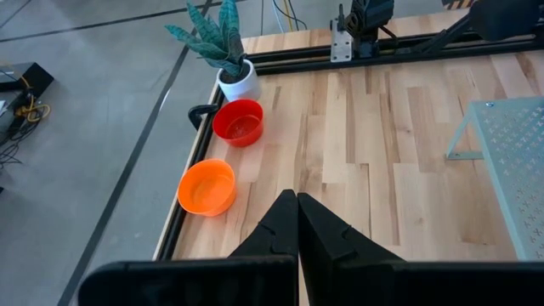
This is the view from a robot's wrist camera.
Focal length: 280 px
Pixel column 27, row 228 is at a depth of 72.5 in.
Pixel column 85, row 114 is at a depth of 95.6 in.
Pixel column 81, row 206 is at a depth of 72.3 in.
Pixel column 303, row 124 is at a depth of 24.5 in.
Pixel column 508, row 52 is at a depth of 23.4 in.
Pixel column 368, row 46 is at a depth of 25.4 in.
